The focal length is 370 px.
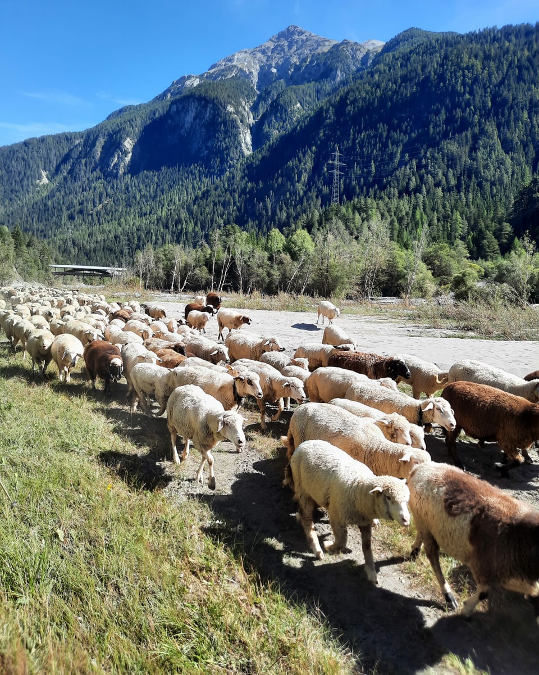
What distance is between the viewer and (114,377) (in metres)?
9.34

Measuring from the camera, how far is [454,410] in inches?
273

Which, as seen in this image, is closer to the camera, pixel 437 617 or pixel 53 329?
pixel 437 617

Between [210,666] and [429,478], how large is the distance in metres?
2.83

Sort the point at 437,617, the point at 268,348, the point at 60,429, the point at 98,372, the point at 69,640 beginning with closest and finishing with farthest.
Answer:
the point at 69,640 < the point at 437,617 < the point at 60,429 < the point at 98,372 < the point at 268,348

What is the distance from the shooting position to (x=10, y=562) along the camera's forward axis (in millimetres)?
3699

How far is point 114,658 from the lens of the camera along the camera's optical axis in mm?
3006

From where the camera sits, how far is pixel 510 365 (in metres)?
12.2

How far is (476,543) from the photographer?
3645 millimetres

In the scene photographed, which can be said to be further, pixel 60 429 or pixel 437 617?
pixel 60 429

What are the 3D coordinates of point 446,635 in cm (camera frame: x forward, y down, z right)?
(354, 283, 168)

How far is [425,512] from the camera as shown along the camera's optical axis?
13.6ft

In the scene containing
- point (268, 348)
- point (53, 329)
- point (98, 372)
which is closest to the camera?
point (98, 372)

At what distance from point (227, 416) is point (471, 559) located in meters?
3.48

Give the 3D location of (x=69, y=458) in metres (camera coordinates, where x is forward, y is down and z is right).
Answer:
(5.87, 1.91, -3.15)

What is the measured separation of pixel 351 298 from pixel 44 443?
39.2m

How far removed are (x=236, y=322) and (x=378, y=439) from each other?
13156 millimetres

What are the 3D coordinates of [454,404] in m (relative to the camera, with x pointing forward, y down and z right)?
(6.95, 1.25, 3.45)

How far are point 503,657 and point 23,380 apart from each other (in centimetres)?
1148

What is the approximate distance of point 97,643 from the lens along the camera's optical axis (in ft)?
10.2

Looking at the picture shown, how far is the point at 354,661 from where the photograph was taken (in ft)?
10.6

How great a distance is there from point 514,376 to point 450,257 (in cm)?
5662

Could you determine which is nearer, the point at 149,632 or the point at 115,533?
the point at 149,632
